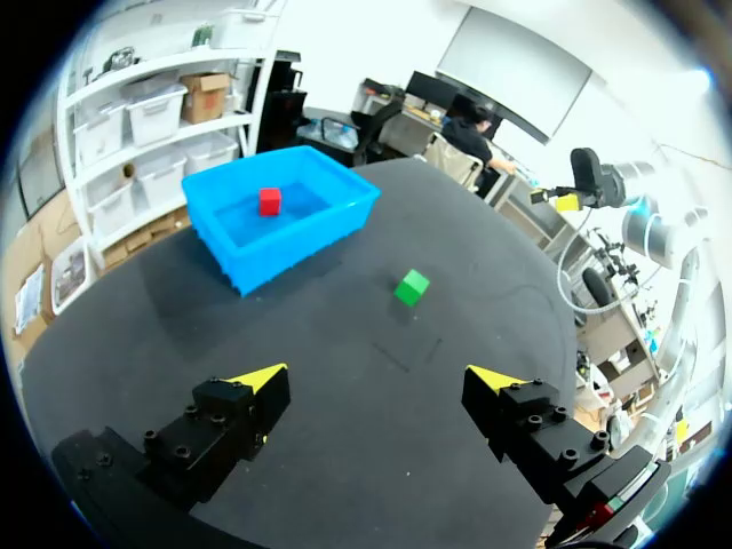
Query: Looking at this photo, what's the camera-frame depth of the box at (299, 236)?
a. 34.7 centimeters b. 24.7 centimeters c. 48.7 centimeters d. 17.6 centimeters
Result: b. 24.7 centimeters
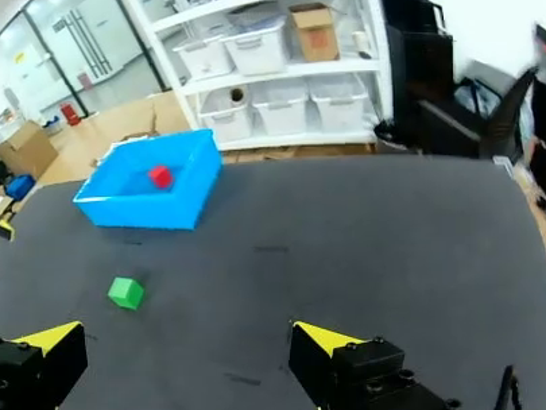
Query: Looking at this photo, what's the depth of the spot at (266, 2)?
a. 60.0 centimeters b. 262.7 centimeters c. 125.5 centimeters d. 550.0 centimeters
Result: c. 125.5 centimeters
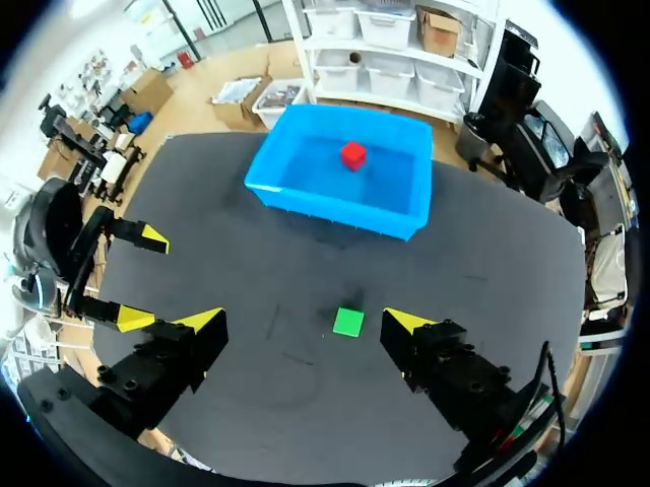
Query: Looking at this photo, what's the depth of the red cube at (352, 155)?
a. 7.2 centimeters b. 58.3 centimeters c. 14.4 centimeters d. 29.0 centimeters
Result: d. 29.0 centimeters
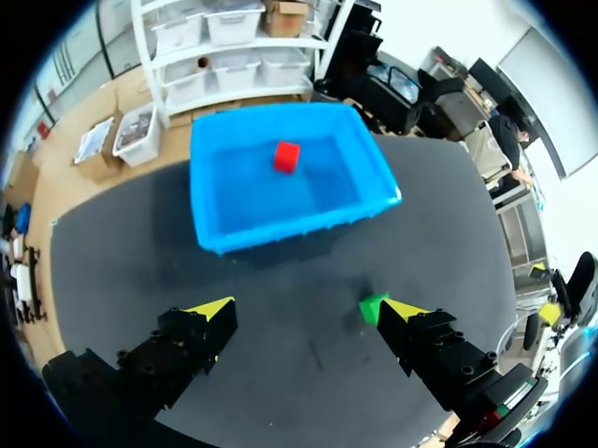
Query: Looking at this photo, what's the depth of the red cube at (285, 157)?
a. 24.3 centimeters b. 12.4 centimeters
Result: a. 24.3 centimeters
